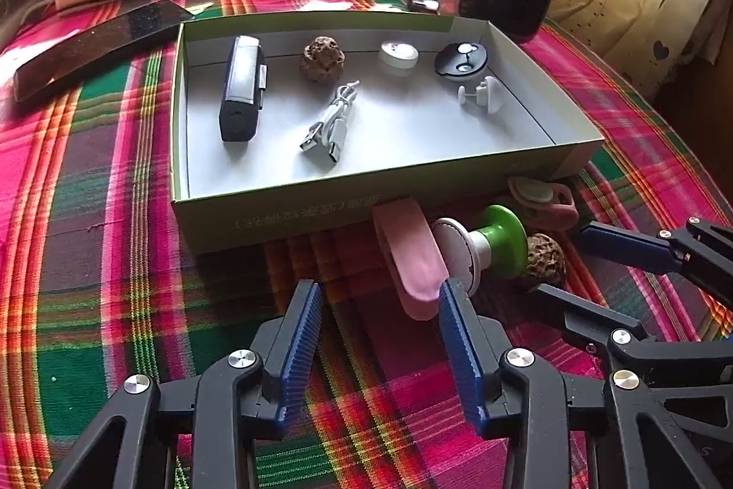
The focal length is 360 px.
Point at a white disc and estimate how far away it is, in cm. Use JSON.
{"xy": [398, 55], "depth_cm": 22.7}
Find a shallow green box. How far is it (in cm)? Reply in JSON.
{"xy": [285, 211], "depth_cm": 13.2}
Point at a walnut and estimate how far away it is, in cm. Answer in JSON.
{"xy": [545, 261], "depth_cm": 14.6}
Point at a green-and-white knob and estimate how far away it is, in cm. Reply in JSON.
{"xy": [488, 247], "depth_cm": 13.9}
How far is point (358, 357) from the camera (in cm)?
12.6
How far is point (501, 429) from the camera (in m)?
0.064
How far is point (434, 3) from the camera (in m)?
0.351
